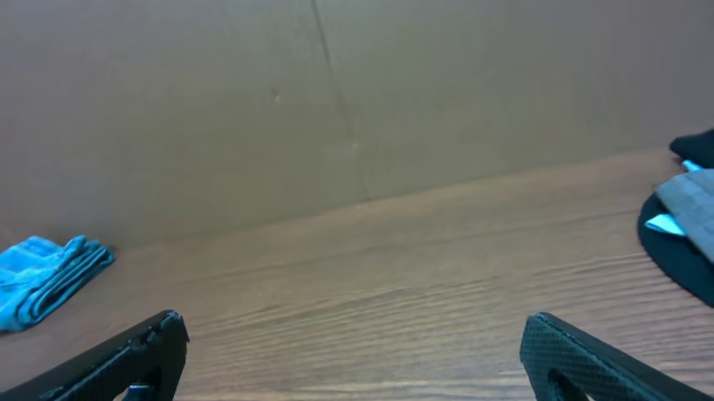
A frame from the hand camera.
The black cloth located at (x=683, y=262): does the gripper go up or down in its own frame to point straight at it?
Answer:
down
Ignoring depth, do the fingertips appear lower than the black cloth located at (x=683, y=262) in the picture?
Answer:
yep
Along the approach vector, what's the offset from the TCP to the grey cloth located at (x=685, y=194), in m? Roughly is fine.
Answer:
0.26 m
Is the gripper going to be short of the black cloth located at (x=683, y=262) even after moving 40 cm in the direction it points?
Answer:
nope
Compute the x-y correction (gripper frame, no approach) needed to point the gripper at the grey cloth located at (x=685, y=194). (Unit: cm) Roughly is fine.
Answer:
33 cm right, 7 cm down
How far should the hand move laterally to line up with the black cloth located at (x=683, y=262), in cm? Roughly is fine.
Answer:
29 cm right
